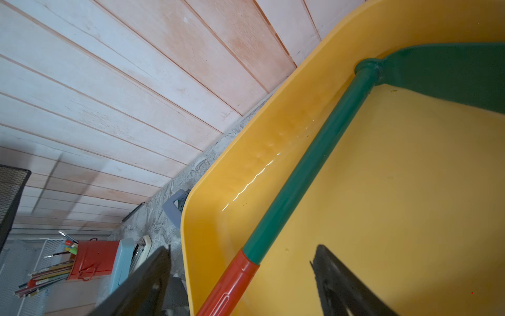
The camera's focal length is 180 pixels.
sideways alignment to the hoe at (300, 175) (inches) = 2.3 to the right
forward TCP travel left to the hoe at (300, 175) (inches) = 3.6
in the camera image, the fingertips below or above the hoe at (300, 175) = below
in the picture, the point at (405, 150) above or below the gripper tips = above
